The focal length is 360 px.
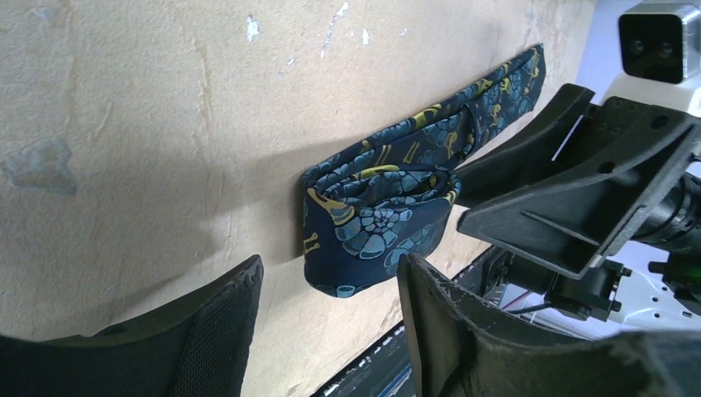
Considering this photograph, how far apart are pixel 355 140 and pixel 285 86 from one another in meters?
0.059

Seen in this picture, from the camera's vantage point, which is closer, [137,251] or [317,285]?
[137,251]

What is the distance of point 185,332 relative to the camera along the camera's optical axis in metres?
0.078

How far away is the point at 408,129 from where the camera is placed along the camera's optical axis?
9.20 inches

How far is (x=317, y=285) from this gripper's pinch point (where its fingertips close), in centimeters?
2.9

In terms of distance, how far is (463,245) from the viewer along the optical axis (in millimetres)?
405

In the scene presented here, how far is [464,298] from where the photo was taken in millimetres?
97

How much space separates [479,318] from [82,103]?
0.126 m

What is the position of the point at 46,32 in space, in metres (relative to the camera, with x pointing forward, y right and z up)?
(0.094, -0.083, 0.045)

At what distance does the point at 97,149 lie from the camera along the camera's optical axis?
0.110 meters

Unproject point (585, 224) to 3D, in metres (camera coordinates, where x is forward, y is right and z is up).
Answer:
(0.203, 0.132, -0.013)

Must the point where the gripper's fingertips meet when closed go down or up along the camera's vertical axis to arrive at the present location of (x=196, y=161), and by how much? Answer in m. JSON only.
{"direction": "up", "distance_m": 0.040}

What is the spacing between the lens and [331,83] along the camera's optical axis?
0.180m

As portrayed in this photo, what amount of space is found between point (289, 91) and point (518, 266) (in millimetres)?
486

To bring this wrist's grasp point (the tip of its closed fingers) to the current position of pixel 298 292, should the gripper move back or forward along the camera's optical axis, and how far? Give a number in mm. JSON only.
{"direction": "forward", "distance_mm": 56}

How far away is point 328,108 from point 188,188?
0.081 metres

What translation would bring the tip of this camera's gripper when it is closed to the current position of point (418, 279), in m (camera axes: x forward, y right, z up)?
(-0.025, 0.030, -0.002)

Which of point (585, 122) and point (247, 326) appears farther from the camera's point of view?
point (585, 122)

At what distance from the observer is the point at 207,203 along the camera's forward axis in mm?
145

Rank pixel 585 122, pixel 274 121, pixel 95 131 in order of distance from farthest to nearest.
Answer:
pixel 585 122 > pixel 274 121 > pixel 95 131

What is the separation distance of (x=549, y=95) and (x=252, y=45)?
20.32 inches

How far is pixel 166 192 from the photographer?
0.428 ft

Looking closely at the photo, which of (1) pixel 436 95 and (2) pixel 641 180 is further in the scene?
(1) pixel 436 95

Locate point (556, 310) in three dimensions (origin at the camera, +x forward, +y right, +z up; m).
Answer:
(0.487, 0.278, -0.150)

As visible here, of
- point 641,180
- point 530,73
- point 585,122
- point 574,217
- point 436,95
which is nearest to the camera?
point 641,180

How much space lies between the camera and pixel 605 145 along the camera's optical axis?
21.2cm

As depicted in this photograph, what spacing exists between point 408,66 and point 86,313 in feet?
0.680
